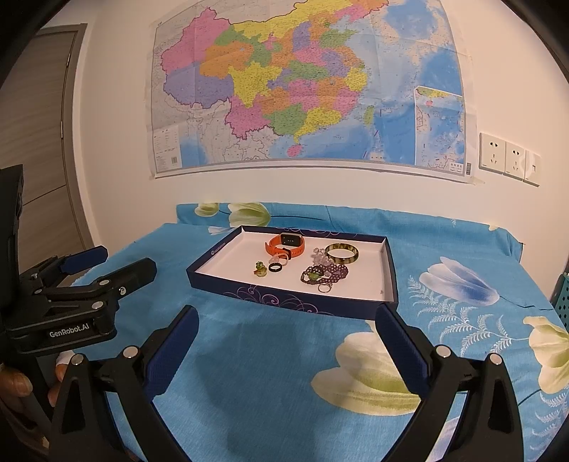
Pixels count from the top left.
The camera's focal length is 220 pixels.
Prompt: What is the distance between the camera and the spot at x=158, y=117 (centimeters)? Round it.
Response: 53 centimeters

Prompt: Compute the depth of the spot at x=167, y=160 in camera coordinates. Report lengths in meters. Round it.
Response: 0.59 meters

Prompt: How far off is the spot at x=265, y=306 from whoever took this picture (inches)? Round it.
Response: 11 inches

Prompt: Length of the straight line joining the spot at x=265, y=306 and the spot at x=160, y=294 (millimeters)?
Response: 174 millimeters

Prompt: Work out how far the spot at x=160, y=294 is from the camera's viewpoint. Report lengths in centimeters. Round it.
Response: 30 centimeters

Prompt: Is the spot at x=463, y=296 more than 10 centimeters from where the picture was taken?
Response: Yes

